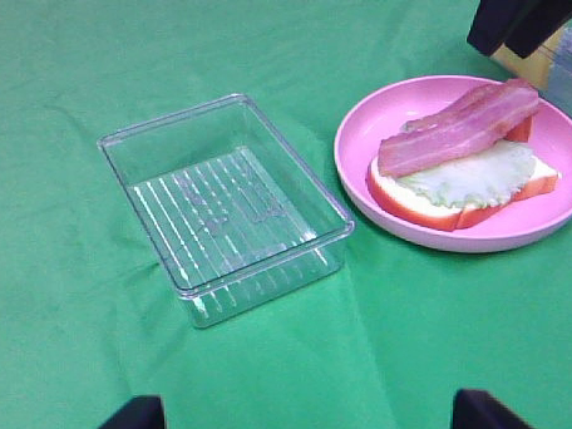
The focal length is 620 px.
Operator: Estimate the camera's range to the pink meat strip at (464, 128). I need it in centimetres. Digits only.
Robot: 50.2
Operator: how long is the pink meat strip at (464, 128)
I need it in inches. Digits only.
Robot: 5.7
